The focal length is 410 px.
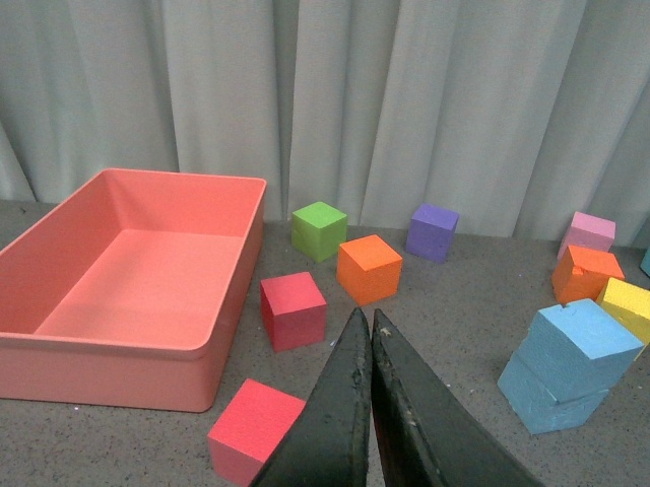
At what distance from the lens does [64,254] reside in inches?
19.81

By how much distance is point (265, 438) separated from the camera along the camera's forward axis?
30.7 centimetres

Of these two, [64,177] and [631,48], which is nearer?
[631,48]

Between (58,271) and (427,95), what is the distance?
1.741 ft

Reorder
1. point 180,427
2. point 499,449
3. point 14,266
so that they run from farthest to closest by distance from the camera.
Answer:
1. point 14,266
2. point 180,427
3. point 499,449

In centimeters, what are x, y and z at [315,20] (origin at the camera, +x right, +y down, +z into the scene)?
(-1.2, -29.3, 51.5)

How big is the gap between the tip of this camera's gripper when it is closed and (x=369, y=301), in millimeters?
438

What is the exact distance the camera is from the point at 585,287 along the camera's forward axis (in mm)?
537

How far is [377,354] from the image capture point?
0.269 feet

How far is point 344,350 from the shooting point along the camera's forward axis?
8.1 cm

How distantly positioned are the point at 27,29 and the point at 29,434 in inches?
21.54

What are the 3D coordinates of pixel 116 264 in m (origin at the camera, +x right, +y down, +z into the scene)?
(-0.293, 0.021, 0.568)

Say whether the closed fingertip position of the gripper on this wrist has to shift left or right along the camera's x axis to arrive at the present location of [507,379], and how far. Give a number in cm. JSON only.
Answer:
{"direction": "right", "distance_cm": 17.9}

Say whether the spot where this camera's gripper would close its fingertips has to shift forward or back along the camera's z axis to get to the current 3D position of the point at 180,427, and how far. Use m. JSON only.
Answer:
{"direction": "forward", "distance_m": 0.270}

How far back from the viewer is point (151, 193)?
0.61 m

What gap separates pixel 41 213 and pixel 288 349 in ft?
1.70

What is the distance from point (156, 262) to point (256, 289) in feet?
0.52

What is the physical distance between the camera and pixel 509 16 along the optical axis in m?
0.52

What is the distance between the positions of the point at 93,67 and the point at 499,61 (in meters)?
0.56

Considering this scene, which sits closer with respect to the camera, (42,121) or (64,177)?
(42,121)

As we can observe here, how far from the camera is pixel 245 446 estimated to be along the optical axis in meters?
0.30

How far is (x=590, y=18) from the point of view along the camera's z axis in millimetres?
534

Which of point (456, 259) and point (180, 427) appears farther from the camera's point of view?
point (456, 259)

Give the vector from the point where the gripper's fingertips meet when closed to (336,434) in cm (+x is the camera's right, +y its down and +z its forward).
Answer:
(-0.8, 1.0, -4.1)

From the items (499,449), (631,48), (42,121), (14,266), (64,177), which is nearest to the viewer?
(499,449)

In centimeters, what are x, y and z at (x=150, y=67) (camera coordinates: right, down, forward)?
(-25.2, -26.4, 58.4)

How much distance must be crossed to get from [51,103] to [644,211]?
3.172 ft
